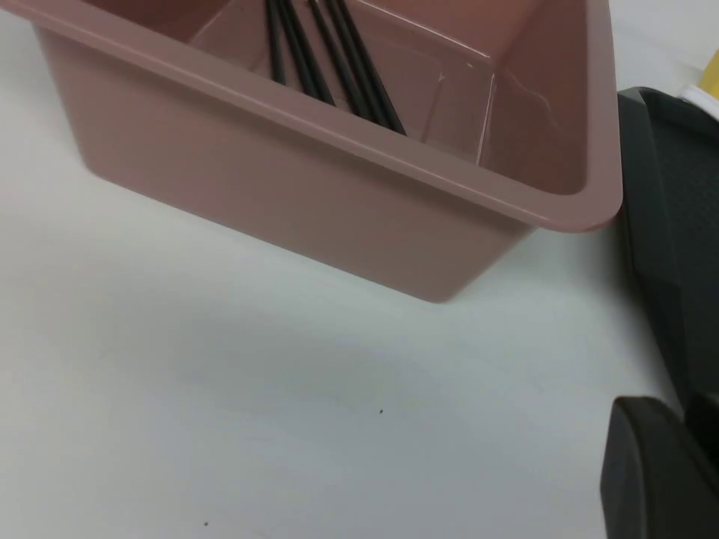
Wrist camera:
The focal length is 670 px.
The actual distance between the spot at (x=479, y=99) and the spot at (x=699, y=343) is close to 18.9 centimetres.
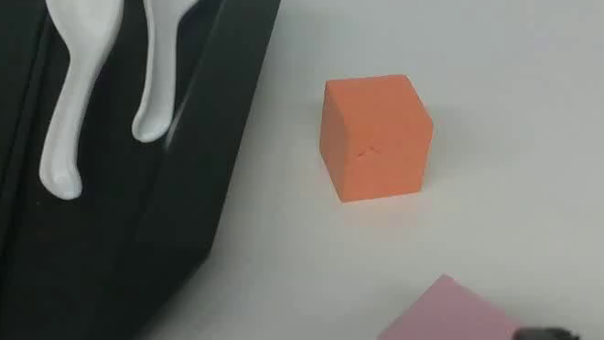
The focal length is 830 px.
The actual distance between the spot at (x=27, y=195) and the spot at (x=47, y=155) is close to 1.7 centimetres.
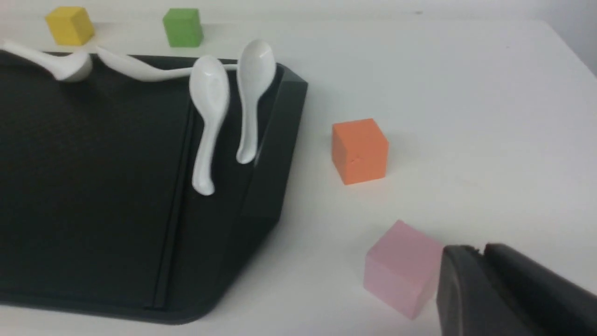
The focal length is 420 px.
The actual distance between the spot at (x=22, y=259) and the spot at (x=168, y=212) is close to 9.8 centimetres.
